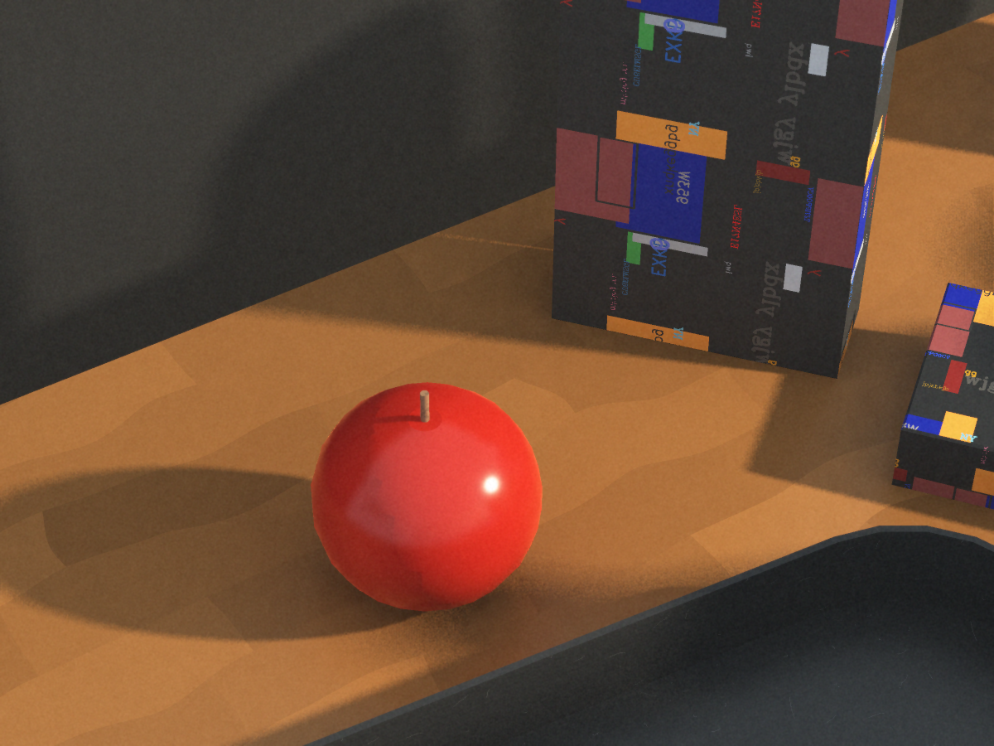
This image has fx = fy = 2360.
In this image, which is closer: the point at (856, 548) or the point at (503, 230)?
point at (856, 548)
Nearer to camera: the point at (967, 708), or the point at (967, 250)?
point at (967, 708)
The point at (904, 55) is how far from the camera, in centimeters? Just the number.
91.1
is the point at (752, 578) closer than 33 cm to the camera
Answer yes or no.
No
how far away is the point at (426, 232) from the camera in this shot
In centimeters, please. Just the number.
107.3
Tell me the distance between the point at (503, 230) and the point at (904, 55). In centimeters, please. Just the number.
18.9
